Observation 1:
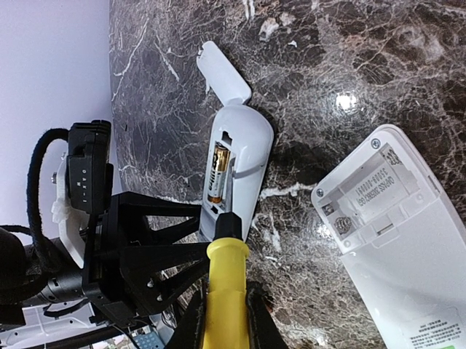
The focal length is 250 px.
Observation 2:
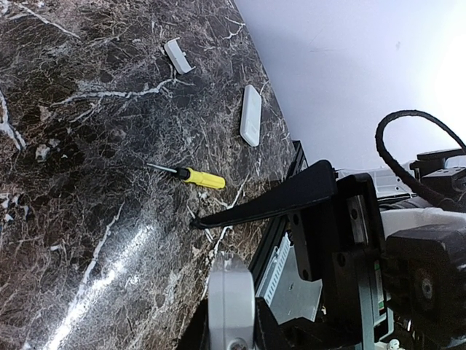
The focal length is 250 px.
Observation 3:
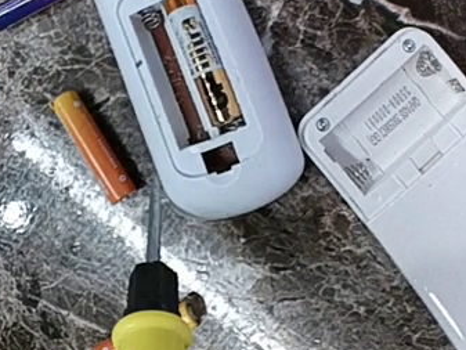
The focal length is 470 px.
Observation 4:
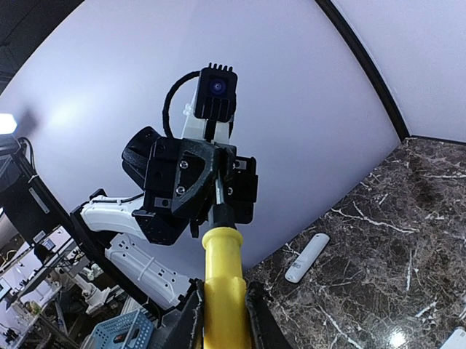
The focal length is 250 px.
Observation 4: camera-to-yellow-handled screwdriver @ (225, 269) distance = 9.2 centimeters.
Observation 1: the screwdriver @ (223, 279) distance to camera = 9.2 centimeters.
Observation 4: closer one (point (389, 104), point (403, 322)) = Point (403, 322).
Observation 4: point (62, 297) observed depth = 250.2 centimeters.
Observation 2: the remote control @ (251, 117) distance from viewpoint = 48.4 centimeters.
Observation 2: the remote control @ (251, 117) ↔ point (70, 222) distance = 38.2 centimeters.
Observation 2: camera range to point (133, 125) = 26.6 centimeters.
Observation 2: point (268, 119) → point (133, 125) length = 40.7 centimeters.
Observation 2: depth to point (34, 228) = 16.0 centimeters.
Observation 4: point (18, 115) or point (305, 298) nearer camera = Point (305, 298).
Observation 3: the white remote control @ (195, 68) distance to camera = 13.7 centimeters.
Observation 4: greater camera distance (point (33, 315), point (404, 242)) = Point (33, 315).
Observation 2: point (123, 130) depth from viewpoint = 25.3 centimeters.
